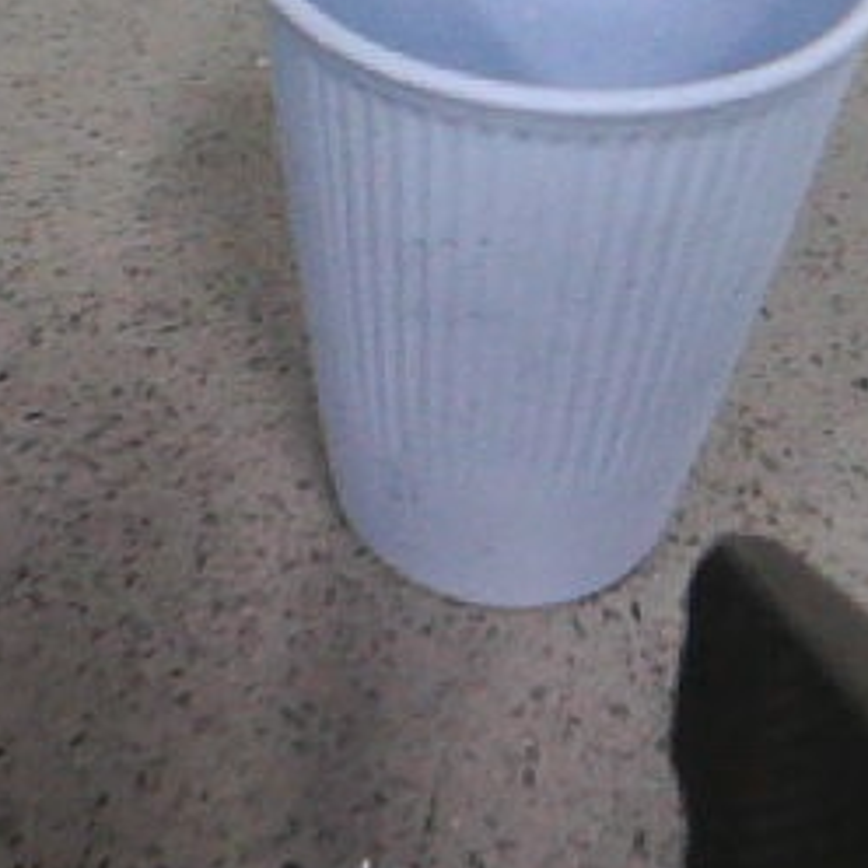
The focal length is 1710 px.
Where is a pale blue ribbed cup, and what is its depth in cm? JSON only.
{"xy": [579, 8], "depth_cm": 26.2}
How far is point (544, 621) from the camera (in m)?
0.26
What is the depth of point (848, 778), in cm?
8.9
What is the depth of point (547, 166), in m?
0.19
